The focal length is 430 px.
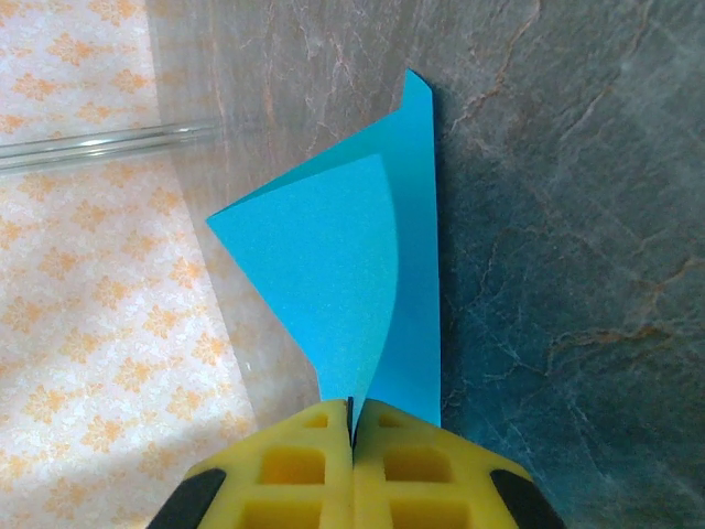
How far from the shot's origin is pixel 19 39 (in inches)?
21.00

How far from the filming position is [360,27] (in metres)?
0.124

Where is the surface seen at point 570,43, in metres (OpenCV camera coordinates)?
(0.036, -0.036, 0.071)

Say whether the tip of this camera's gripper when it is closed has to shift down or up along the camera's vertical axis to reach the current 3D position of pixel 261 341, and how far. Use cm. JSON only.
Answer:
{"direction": "down", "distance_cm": 4.4}

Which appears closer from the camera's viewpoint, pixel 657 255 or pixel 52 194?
pixel 657 255

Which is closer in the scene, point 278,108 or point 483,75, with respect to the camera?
point 483,75

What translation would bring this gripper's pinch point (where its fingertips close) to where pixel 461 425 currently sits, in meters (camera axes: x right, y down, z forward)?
(0.032, 0.017, 0.041)

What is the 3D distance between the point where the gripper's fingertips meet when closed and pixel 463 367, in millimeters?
44

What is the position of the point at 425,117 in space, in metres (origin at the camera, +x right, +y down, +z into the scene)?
(0.017, -0.035, 0.106)

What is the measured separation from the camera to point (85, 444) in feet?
2.112

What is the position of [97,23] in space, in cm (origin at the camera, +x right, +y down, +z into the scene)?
(-33.3, -30.5, 54.8)

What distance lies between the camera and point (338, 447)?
7.0 cm

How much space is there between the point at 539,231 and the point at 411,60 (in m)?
0.055

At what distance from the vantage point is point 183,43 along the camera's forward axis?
372 mm

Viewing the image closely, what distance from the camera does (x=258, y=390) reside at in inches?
21.44

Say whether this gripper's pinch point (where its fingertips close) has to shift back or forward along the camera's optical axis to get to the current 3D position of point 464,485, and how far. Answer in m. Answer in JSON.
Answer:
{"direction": "back", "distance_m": 0.032}

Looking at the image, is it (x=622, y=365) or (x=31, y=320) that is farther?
(x=31, y=320)

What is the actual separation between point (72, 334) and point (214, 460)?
0.751 metres

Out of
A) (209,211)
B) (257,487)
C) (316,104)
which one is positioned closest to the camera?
(257,487)

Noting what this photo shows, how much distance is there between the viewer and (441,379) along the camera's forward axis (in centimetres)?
13.8

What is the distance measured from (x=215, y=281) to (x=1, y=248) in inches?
13.95

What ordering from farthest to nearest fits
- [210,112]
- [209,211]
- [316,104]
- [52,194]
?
1. [52,194]
2. [209,211]
3. [210,112]
4. [316,104]

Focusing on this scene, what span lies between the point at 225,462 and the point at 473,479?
3.8 cm

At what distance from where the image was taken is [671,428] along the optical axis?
7.4cm

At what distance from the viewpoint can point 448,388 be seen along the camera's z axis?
13.5 cm

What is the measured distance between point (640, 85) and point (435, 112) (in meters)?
0.049

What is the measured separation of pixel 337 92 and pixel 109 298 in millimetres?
704
